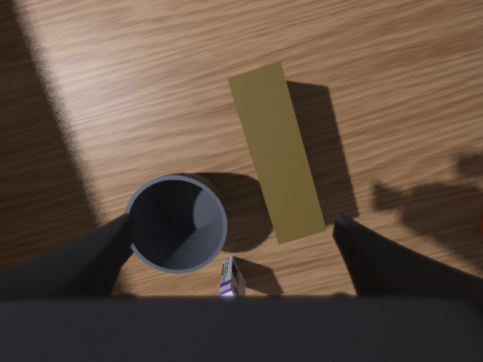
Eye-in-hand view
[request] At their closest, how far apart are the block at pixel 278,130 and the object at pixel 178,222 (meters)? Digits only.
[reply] 0.043
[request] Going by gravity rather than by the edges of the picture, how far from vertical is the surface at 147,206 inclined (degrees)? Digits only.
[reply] 9
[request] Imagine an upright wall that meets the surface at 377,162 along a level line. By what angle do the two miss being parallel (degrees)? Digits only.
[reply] 90
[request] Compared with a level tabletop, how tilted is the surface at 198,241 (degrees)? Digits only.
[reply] 81
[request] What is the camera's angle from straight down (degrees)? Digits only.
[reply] 11
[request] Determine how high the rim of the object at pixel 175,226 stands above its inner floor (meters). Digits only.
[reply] 0.088
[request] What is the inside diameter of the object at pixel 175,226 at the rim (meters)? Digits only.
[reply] 0.100
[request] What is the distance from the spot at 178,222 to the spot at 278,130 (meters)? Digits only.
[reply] 0.201
